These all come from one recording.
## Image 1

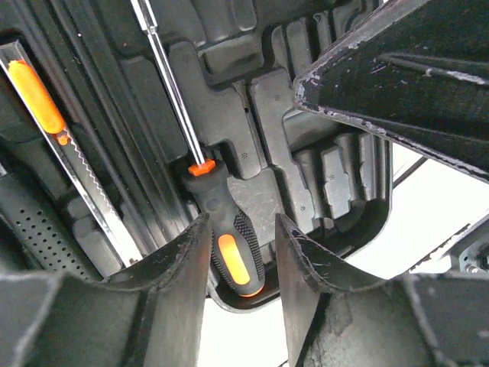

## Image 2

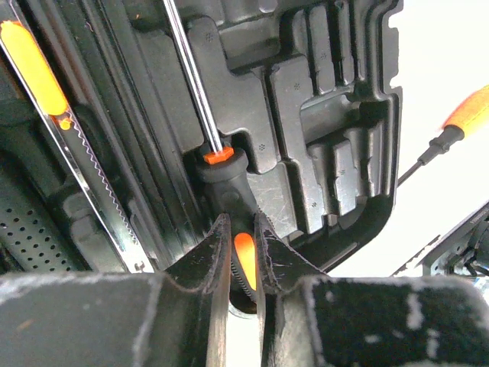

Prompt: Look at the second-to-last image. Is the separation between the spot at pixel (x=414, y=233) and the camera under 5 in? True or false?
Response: False

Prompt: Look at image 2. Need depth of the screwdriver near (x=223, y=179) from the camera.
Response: Around 5.5 in

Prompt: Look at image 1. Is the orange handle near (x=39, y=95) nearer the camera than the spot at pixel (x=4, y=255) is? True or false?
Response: True

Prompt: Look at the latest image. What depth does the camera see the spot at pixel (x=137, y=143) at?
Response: Around 4.7 in

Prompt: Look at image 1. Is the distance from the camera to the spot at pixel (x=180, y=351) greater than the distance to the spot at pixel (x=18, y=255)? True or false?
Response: False

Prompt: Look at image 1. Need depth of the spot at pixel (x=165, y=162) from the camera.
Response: Around 5.9 in

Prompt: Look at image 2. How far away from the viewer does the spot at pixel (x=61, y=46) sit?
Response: Around 3.9 in

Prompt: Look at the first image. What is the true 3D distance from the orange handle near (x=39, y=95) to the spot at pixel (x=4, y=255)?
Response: Around 3.1 in

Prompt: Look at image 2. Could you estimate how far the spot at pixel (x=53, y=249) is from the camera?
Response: Around 4.8 in

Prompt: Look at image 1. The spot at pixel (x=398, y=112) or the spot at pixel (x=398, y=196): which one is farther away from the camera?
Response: The spot at pixel (x=398, y=196)

